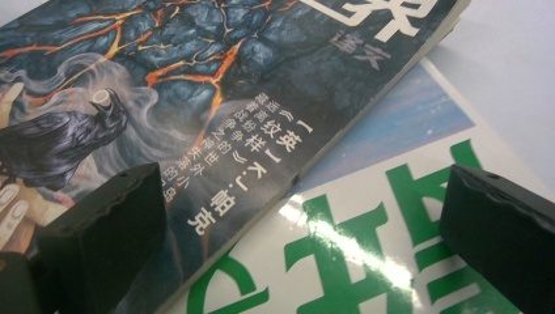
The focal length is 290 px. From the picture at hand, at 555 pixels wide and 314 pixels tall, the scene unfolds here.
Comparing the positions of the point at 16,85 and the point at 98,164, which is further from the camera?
the point at 16,85

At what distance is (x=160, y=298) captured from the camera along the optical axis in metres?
0.075

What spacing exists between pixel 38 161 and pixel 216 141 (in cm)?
7.0

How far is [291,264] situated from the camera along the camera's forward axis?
9.4cm

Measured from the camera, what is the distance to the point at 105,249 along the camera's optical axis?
0.198ft

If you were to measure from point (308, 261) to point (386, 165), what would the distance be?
0.153 feet

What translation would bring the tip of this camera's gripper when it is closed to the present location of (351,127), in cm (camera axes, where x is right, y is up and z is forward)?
(2.1, 1.8, 0.1)

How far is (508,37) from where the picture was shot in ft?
0.526

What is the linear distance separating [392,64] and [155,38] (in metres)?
0.113

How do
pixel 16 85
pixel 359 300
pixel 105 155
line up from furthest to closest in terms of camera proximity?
pixel 16 85
pixel 105 155
pixel 359 300

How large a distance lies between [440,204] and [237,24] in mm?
121

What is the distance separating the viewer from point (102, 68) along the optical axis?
0.433 ft

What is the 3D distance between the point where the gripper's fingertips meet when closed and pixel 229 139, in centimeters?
3.0

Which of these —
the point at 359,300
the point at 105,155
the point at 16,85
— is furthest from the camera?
the point at 16,85

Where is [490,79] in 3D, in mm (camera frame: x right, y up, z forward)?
(111, 40, 147)

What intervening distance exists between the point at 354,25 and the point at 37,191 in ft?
0.489

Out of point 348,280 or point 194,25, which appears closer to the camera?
point 348,280

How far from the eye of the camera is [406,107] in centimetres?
12.1

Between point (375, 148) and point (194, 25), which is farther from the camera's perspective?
point (194, 25)

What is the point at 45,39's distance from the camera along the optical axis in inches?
5.73

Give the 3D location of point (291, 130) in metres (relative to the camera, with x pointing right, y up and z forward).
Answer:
(0.005, 0.010, 0.109)

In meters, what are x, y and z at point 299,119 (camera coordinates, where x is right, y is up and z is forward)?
(0.009, 0.014, 0.111)

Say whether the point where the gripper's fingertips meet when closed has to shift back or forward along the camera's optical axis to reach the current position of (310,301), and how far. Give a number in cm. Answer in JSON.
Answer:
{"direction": "back", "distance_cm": 2.4}

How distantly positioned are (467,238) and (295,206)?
0.173 ft

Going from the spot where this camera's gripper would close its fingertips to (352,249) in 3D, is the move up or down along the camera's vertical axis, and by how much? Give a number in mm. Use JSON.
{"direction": "down", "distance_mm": 24}

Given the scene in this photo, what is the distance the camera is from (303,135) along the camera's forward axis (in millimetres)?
108

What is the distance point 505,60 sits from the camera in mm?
152
